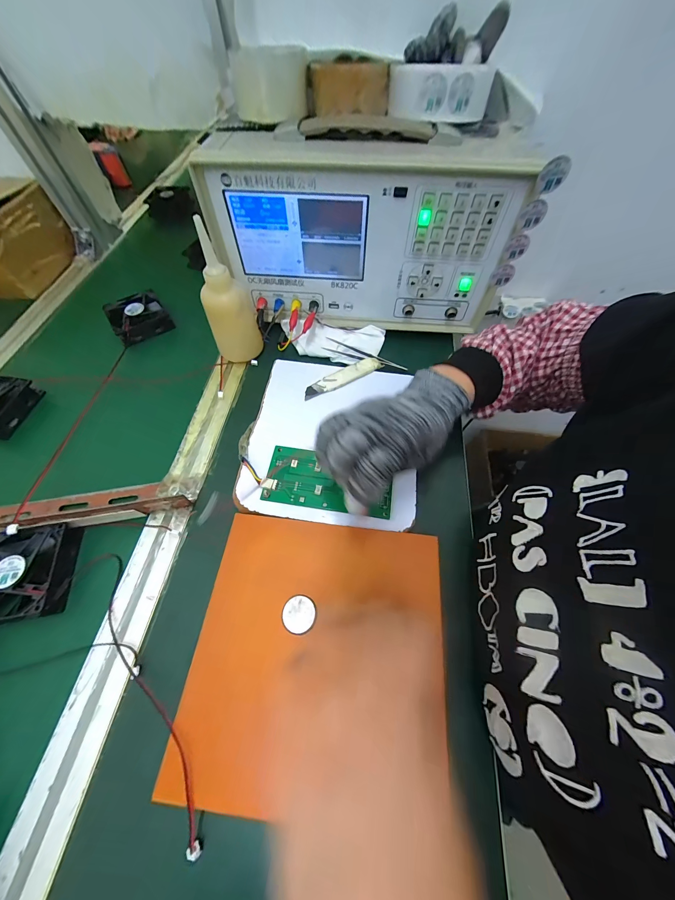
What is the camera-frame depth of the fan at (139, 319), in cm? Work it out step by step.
Opposite edges: (111, 329), (165, 307)
True size across the view ~ 9.0 cm
Apparent size = sqrt((165 - 111)**2 + (329 - 307)**2) = 58 px
Focal length ~ 300 px
Depth = focal length * true size / apparent size = 300 * 9.0 / 58 = 46.6 cm
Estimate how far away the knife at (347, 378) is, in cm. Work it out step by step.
Opposite edges: (304, 397), (379, 360)
True size across the view ~ 10.9 cm
Apparent size = sqrt((379 - 304)**2 + (397 - 360)**2) = 84 px
Depth = focal length * true size / apparent size = 300 * 10.9 / 84 = 38.9 cm
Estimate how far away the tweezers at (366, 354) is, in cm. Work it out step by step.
Opposite edges: (336, 346), (407, 370)
True size across the view ~ 10.6 cm
Apparent size = sqrt((407 - 336)**2 + (370 - 346)**2) = 75 px
Depth = focal length * true size / apparent size = 300 * 10.6 / 75 = 42.4 cm
